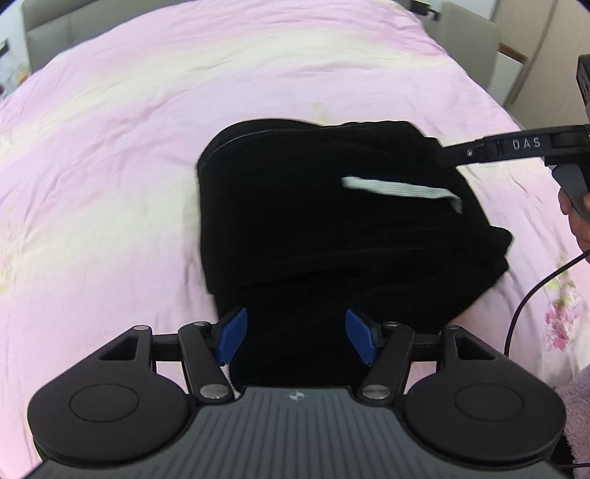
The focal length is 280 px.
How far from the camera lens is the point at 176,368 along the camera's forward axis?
0.648 ft

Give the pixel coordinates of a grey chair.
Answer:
(468,25)

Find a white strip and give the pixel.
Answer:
[402, 189]

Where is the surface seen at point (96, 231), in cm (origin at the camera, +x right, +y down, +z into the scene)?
(-24.9, -1.8, 27.2)

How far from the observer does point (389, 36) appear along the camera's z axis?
634 mm

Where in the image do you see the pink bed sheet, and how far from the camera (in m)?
(111, 165), 0.329 m

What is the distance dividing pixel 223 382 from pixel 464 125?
56.1 cm

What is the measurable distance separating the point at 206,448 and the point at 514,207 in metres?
0.490

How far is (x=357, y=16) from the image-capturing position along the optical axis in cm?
62.3

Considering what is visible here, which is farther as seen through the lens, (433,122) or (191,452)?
(433,122)

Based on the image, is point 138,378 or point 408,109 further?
point 408,109

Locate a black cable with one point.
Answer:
(528, 296)

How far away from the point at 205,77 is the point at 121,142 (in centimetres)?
21.9

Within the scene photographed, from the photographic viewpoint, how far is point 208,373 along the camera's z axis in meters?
0.068

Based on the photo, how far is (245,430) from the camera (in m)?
0.047

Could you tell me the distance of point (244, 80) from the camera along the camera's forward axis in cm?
44.1

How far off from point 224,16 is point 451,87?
2.090 ft

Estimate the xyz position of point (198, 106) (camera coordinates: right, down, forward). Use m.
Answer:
(-0.167, -0.238, 0.403)

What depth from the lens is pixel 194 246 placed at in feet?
0.885

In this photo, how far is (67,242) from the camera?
0.849ft

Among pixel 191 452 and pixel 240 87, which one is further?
pixel 240 87

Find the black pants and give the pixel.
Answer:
(332,228)
